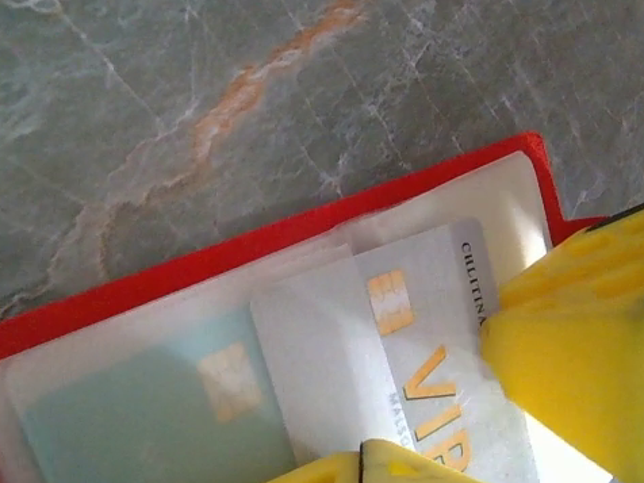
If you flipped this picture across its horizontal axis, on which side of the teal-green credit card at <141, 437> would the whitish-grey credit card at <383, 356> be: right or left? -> Right
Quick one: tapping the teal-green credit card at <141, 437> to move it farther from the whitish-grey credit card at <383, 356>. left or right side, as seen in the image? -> Right
